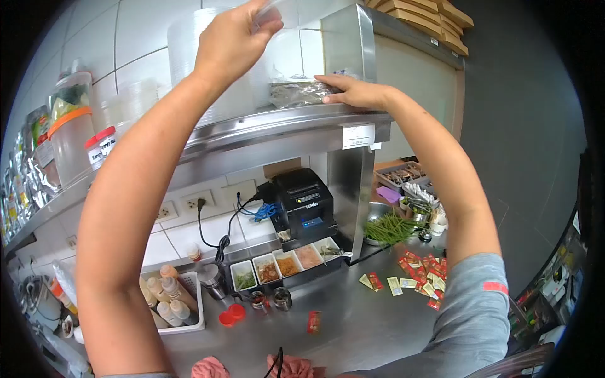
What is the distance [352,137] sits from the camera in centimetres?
34.3

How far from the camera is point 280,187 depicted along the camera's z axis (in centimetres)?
55.2

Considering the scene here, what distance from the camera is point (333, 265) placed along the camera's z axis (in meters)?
0.767

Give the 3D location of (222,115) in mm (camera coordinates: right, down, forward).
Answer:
(-128, -141, 296)

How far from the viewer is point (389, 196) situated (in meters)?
1.166

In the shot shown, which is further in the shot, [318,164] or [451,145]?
[318,164]

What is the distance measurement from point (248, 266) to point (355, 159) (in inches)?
24.16

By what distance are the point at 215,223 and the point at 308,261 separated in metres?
0.386

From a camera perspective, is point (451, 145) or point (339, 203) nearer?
point (451, 145)

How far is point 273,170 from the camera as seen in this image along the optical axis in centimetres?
65.1

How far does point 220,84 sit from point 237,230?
0.633 m

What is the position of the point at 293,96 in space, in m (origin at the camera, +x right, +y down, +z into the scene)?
(-0.007, -0.197, 0.346)

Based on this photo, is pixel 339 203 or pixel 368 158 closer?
pixel 368 158

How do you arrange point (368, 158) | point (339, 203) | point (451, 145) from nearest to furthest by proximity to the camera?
1. point (451, 145)
2. point (368, 158)
3. point (339, 203)

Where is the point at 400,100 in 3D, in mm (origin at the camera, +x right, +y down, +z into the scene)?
(156, -146, 236)

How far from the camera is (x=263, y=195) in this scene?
0.653 meters

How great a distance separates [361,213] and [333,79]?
0.452m

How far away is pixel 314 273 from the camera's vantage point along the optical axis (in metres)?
0.757

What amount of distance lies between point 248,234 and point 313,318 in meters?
0.416

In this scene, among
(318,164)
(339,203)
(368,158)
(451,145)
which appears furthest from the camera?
(339,203)

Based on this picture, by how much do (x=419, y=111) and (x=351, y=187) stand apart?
560 mm

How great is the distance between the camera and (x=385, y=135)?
1.215 feet

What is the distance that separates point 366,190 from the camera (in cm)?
59.9
